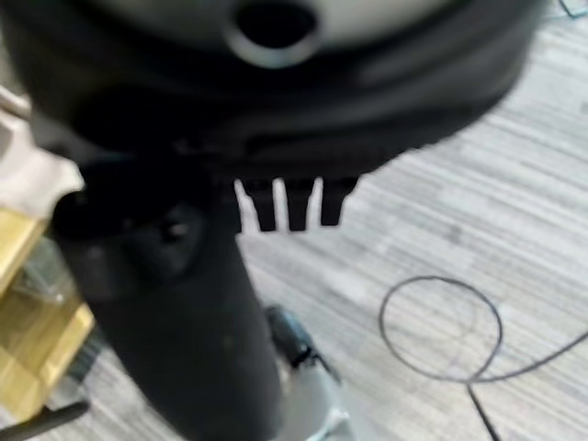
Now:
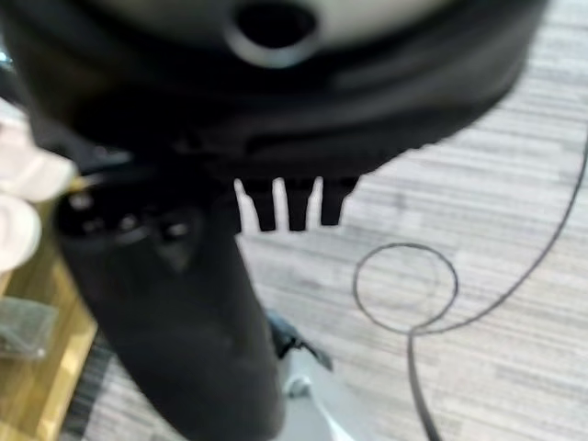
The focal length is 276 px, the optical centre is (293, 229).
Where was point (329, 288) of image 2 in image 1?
[356, 306]
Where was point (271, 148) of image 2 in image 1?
on the gripper
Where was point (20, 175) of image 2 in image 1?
hidden
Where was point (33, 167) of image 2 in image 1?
hidden
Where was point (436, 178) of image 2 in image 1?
[500, 220]
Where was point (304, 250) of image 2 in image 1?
[340, 259]
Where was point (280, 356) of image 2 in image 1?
[294, 365]
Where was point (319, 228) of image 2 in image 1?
[360, 240]
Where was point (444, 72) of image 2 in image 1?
on the gripper
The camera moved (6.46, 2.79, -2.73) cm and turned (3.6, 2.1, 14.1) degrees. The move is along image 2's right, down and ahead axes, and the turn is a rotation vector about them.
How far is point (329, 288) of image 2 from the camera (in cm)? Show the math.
Same point in image 1: (356, 306)
Lens distortion: small
With the camera's turn undone = (356, 306) rotated by (-3.6, -2.1, -14.1) degrees = (366, 307)
Shift in x = 366 - 329 = 37 px
Pixels from centre = 366 - 293 = 73 px
Depth = (focal length * move right - pixels from centre * move ahead) / shift = (276 * 6.46 - 73 * (-2.73)) / 37 = (1782.96 - (-199.29)) / 37 = 1982.25 / 37 = 53.6 cm
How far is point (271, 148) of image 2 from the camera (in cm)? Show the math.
Same point in image 1: it moves with the camera, so can't triangulate
Depth by eye ~ 6.2 cm
